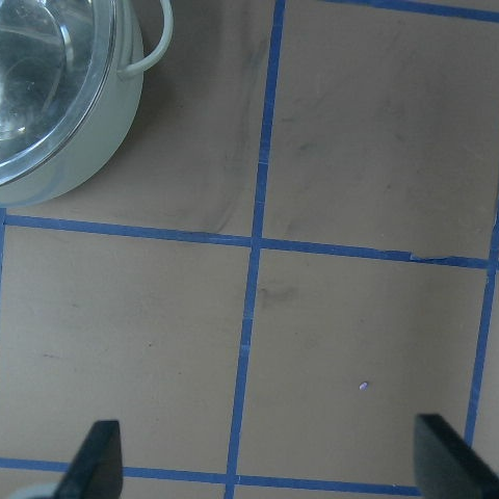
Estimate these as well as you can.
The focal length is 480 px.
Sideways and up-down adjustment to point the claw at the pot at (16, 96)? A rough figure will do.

Left by 19 centimeters and up by 16 centimeters

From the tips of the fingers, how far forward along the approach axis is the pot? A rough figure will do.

About 26 centimeters

